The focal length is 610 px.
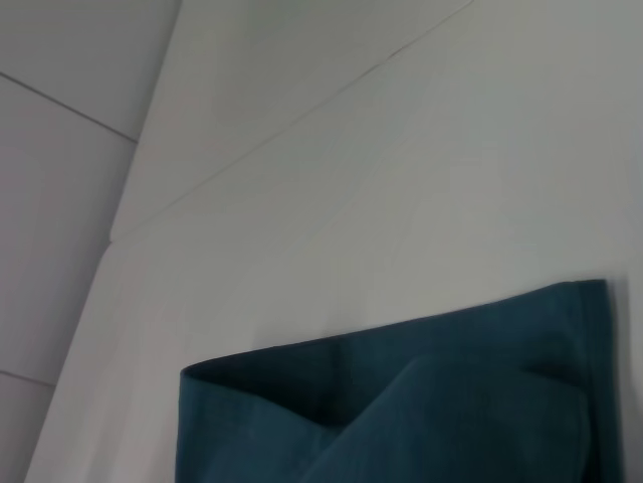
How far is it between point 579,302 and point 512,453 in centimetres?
7.1

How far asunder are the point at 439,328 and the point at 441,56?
0.615 feet

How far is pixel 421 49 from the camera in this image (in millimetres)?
414

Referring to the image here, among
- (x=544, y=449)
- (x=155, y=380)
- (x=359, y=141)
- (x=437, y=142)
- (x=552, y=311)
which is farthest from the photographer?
(x=155, y=380)

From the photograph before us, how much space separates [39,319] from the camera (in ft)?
2.81

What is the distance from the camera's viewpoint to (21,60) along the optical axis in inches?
35.00

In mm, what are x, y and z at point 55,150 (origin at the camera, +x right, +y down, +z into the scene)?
(-398, -138, 902)

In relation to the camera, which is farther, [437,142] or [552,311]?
[437,142]

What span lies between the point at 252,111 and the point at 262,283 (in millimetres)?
230

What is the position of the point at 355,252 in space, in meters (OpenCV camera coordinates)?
(0.018, 0.005, 0.384)

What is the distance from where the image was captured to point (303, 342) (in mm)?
378

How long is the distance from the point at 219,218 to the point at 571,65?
14.36 inches

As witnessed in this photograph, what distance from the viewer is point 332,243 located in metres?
0.41

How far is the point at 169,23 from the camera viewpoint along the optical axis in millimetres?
1058

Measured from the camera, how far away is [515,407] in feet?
0.71

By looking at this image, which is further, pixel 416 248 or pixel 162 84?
pixel 162 84

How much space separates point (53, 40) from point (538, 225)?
0.87m

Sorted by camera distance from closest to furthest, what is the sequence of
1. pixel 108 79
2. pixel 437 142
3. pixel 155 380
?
pixel 437 142, pixel 155 380, pixel 108 79

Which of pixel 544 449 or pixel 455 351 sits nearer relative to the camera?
pixel 544 449

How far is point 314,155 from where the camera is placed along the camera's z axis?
18.81 inches

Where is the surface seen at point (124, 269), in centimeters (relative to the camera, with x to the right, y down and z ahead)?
(-25.6, 3.1, 77.1)

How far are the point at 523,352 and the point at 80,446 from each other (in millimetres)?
542

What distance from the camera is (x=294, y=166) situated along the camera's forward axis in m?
0.50
